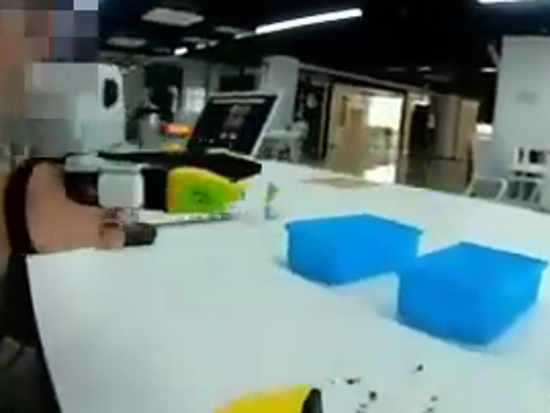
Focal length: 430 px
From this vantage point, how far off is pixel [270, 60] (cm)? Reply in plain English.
The z-distance from the camera to pixel [270, 60] is 493.1 cm.

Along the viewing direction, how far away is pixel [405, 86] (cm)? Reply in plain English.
The depth of pixel [405, 86] is 432.6 cm.

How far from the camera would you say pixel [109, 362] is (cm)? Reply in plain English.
Pixel [109, 362] has a depth from the camera of 32.8 cm.

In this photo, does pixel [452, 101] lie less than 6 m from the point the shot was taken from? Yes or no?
yes

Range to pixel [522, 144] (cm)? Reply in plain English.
The range from the camera to pixel [522, 144] is 378.0 cm.

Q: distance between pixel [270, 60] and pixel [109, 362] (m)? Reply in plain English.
Straight-line distance, pixel [270, 60] to pixel [109, 362]: 4.950 m.

